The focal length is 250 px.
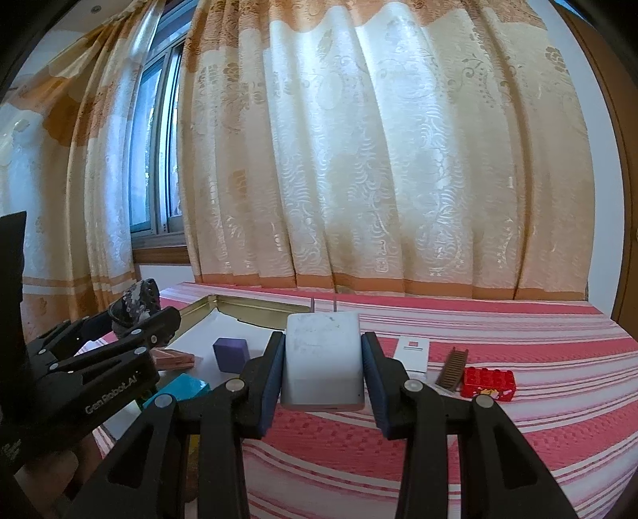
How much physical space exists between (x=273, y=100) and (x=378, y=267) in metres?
0.441

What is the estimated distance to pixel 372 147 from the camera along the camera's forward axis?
0.416m

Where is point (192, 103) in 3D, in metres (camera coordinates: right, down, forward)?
(-0.363, -0.481, 0.490)

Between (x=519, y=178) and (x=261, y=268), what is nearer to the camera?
(x=519, y=178)

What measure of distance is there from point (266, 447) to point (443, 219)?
46.2cm

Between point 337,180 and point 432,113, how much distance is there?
247 mm

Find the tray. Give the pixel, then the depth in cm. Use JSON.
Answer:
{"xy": [255, 308], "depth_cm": 37.7}

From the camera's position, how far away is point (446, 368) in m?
0.242

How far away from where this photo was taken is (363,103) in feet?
1.290

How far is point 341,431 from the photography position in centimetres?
18.8

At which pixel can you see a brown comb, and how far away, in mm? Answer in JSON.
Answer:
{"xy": [453, 367], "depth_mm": 239}

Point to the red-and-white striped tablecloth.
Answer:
(518, 419)

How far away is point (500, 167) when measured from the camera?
0.354 meters

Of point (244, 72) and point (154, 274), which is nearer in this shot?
point (244, 72)

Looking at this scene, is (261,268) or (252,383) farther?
(261,268)

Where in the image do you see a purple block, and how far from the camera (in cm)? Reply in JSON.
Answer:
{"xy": [231, 353], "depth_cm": 25.7}

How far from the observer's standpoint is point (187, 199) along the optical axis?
594mm

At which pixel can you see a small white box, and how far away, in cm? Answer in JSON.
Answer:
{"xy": [413, 353], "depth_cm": 25.9}

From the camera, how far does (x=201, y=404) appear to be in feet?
0.219

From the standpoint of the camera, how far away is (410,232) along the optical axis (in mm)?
470

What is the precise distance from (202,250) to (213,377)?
0.471 m

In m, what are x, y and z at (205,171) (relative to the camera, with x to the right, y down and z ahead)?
(-0.298, -0.267, 0.538)

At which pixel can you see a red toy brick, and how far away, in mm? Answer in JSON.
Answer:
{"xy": [489, 383], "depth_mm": 194}
